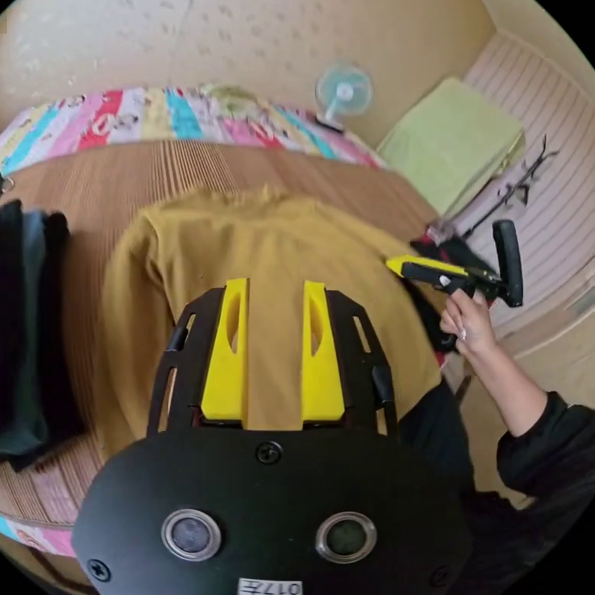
Judge whether the brown striped mat at pixel (138, 179) lies more than 0.16 m away from the camera.

yes

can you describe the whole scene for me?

a mustard long-sleeved top is spread on a brown striped mat on what looks like a bed, with a pile of dark folded clothes on the left. a black gripper with yellow jaws is in the foreground, and someone in dark sleeves holds another yellow-tipped tool on the right. behind the mat there's colorful striped fabric, a small fan and a light green block-shaped item near the wall.

Checking: how far is the point at (434, 150) from my camera right now? Roughly is fine. Answer in a sentence.

Along the camera's viewing axis, the point at (434, 150) is 1.41 m out.

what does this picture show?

a black and yellow gripper over a mustard sweatshirt laid out on a brown striped mat, with a person's hand holding a similar yellow-tipped tool on the right.

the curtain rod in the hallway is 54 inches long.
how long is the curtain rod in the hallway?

54 inches

Estimate how far from the lens the point at (455, 205) is. Roughly is fine. Answer in a sentence.

Looking through the camera, the point at (455, 205) is about 1.51 m away.

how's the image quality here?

it's evenly lit but a bit soft, with strong fisheye distortion and dark corners.

